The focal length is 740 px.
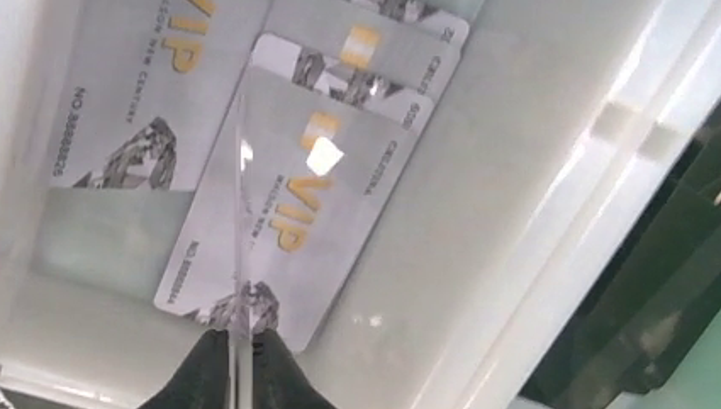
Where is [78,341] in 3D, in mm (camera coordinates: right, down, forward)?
(-87, 43, 216)

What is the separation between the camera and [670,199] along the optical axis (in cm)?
23.8

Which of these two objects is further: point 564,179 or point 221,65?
point 221,65

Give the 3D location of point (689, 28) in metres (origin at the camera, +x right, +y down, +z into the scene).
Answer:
(0.056, -0.030, 0.139)

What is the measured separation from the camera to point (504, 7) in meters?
0.200

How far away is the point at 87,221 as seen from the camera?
22.1 centimetres

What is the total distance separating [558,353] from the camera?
0.835ft

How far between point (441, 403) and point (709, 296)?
0.125 m

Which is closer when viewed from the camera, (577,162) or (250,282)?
(577,162)

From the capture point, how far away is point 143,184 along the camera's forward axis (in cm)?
21.0

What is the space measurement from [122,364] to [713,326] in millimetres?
194

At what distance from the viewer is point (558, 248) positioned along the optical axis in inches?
6.18

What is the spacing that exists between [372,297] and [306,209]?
0.033 m

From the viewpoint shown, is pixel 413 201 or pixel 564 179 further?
pixel 413 201

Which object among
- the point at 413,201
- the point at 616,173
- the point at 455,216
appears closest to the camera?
the point at 616,173

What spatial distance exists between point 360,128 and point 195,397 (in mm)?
128

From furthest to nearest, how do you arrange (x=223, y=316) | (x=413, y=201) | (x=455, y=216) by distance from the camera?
(x=223, y=316), (x=413, y=201), (x=455, y=216)

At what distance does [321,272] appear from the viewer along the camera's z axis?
236mm

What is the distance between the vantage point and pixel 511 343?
0.166 m

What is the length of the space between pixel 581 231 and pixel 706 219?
0.357 ft

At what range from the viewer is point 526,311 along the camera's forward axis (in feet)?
0.531

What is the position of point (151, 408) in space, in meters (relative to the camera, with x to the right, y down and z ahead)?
(-0.029, 0.028, 0.097)

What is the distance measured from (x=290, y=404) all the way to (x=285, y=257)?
5.21 inches
